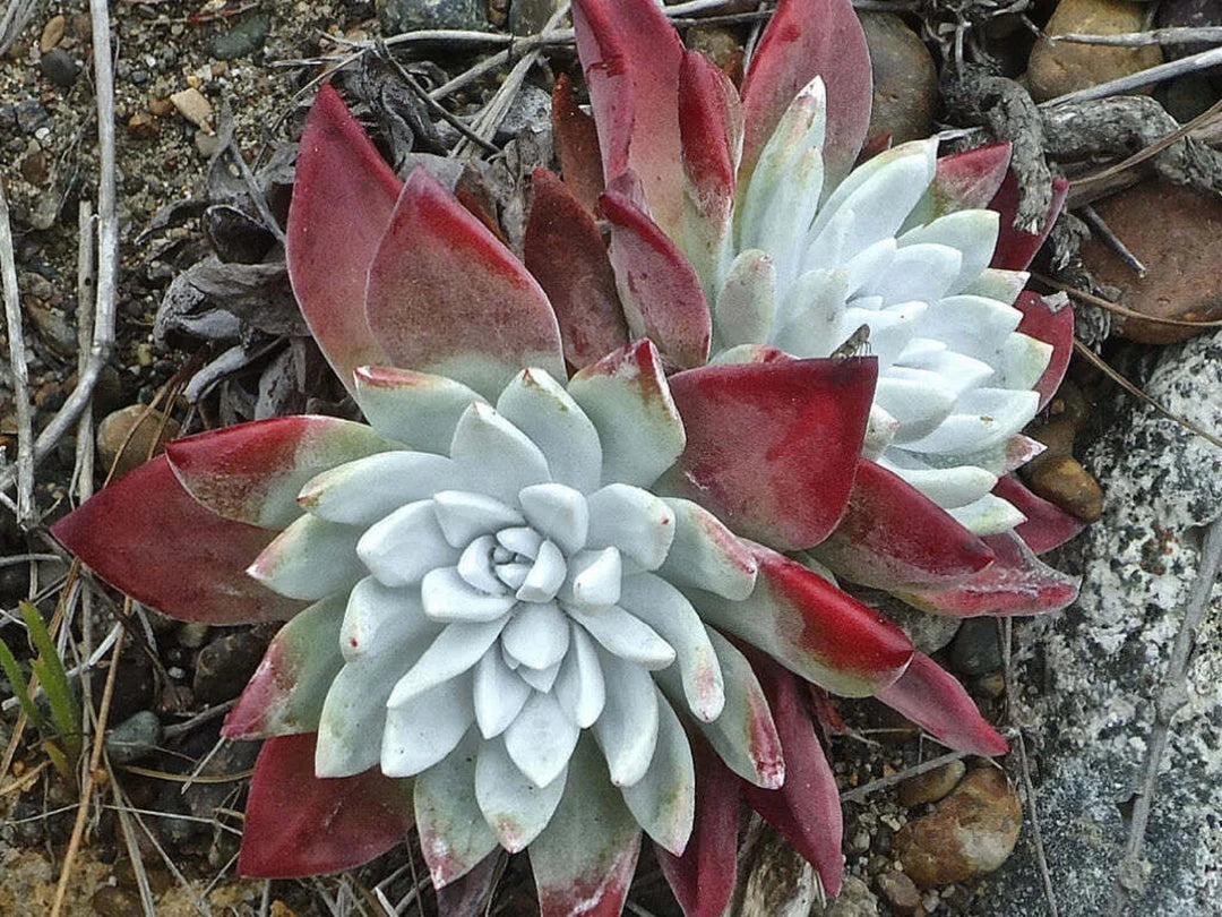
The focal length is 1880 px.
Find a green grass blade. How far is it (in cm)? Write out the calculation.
Position in the image: (54, 682)
Opposite edges: (27, 601), (78, 755)
Size in pixels = sqrt((78 - 27)**2 + (755 - 601)**2) = 162 px
Actual size ~ 3.0 cm
Distance from the camera = focal length * actual size / size in pixels = 1880 * 3.0 / 162 = 34.8 cm
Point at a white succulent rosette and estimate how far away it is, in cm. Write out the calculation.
Position in the image: (517, 607)
Opposite edges: (393, 371), (671, 849)
Size in pixels = sqrt((671 - 393)**2 + (849 - 371)**2) = 553 px
Actual size ~ 8.7 cm
Distance from the camera = focal length * actual size / size in pixels = 1880 * 8.7 / 553 = 29.6 cm
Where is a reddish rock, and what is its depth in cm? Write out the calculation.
Position in the image: (963, 831)
Opposite edges: (908, 874), (1014, 793)
Size in pixels = sqrt((1014 - 908)**2 + (874 - 793)**2) = 133 px
Actual size ~ 2.6 cm
Distance from the camera = focal length * actual size / size in pixels = 1880 * 2.6 / 133 = 36.8 cm
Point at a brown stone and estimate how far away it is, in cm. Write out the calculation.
Position in the image: (900, 78)
Opposite edges: (887, 13), (911, 139)
Size in pixels = sqrt((911 - 887)**2 + (139 - 13)**2) = 128 px
Actual size ~ 2.7 cm
Distance from the camera = focal length * actual size / size in pixels = 1880 * 2.7 / 128 = 39.7 cm
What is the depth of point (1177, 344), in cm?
38.7
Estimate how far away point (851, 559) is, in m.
0.311
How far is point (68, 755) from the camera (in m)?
0.366
